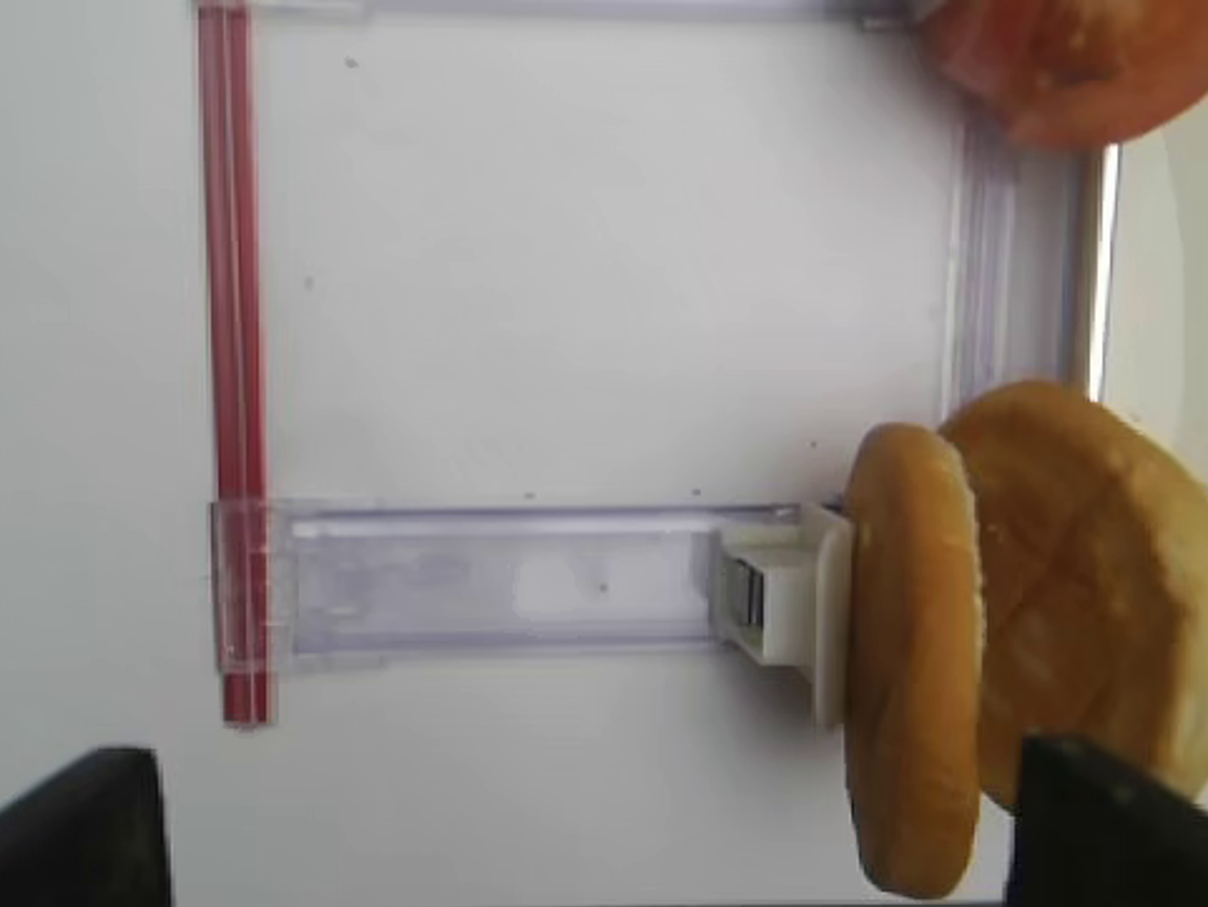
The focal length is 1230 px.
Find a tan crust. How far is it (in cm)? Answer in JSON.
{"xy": [917, 591], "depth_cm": 20.1}
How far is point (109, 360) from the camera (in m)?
0.270
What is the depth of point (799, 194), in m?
0.276
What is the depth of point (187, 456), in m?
0.275
